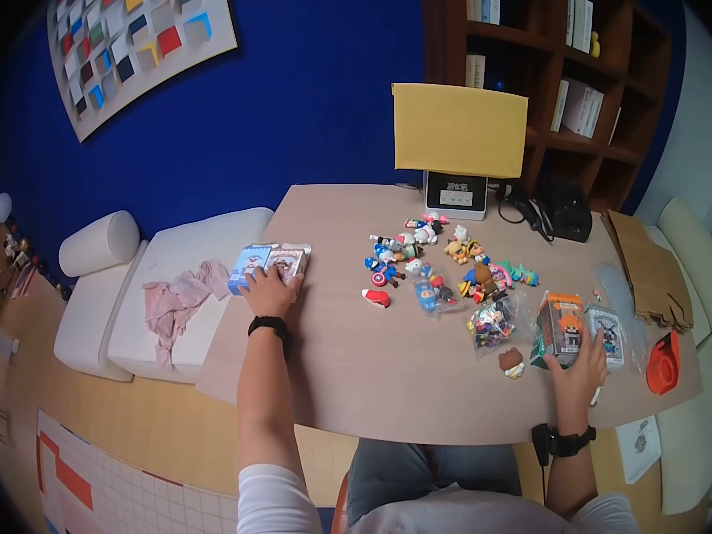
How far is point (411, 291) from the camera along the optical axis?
20.87 inches

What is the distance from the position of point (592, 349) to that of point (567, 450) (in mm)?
157

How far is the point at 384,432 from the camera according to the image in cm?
39.1

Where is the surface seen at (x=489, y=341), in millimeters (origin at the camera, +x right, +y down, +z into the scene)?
(234, 130, 428)

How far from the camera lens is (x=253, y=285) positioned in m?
0.508

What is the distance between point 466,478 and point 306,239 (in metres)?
0.689

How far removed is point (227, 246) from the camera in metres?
1.260

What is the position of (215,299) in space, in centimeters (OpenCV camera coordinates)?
(-59.8, 13.4, 104.7)

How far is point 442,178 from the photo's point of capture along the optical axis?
0.610m

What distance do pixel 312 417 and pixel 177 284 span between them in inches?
40.91

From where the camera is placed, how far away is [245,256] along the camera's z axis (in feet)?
1.982

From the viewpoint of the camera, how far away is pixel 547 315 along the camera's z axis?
38.4cm

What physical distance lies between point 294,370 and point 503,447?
52.7 cm

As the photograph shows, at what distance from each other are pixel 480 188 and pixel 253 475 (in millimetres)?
698

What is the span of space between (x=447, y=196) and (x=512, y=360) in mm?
409

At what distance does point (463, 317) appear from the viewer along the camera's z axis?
0.480 m

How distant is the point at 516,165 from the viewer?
521mm

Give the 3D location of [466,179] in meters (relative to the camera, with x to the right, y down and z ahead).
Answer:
(0.263, -0.213, 0.599)

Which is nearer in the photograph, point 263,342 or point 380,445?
point 263,342
